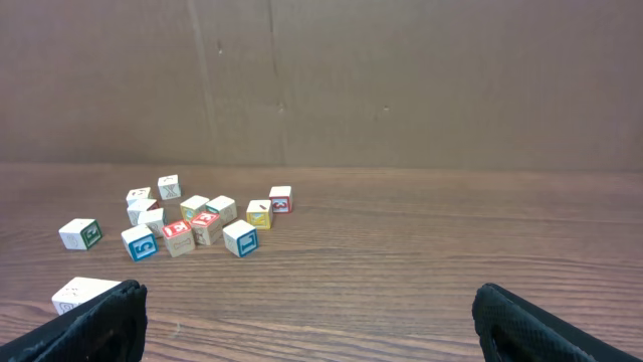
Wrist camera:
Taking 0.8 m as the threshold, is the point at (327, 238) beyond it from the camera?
no
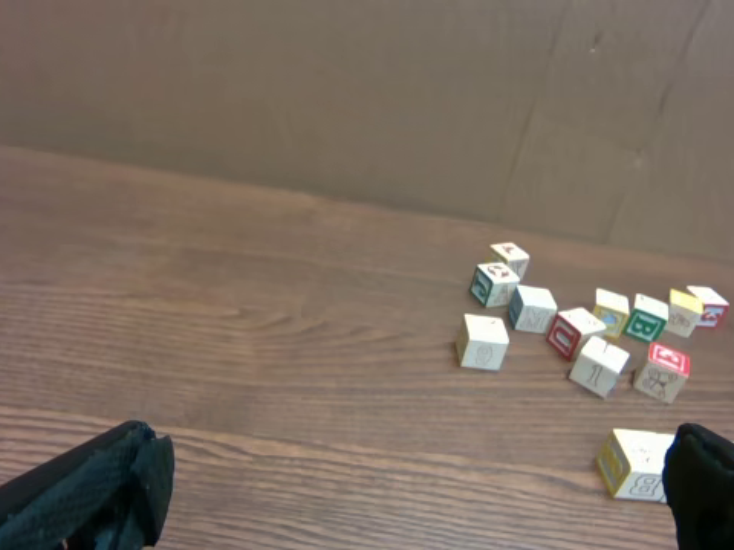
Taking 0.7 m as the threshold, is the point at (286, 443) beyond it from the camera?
no
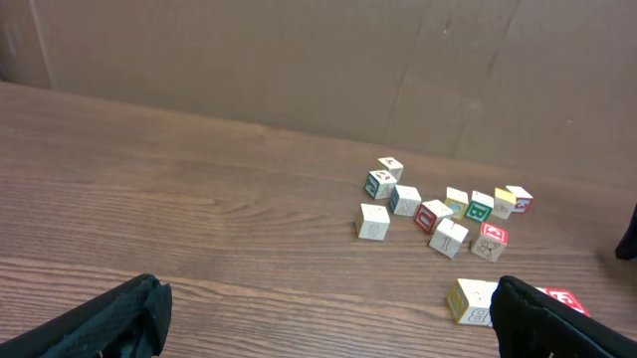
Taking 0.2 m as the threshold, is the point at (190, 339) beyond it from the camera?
yes
